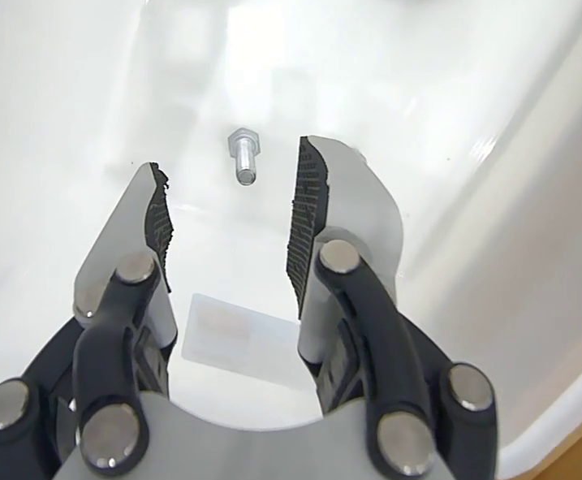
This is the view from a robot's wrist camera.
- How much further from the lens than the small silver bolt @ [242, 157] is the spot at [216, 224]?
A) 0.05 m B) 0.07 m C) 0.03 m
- C)
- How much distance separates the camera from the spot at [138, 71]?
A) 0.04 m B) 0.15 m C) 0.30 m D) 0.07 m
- B)
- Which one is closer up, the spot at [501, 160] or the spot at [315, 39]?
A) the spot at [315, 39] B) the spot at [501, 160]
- A)
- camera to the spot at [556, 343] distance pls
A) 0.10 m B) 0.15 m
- B)
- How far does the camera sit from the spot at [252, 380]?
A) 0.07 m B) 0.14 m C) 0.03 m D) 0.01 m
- B)
